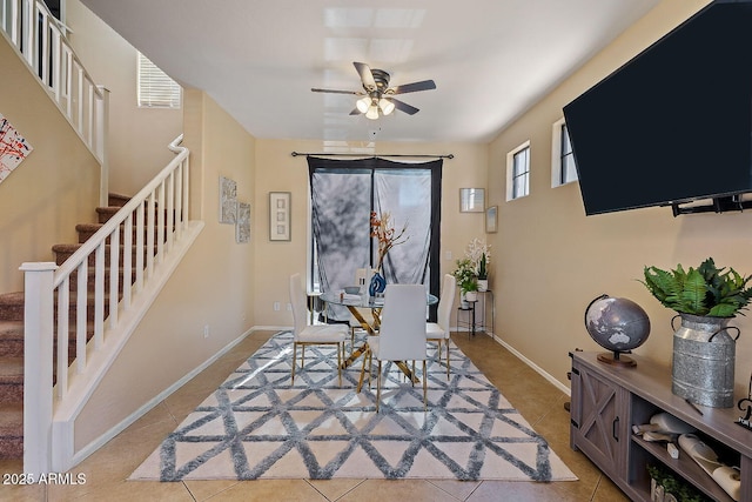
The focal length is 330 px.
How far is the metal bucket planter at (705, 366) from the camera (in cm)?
140.8
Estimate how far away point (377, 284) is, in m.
3.100
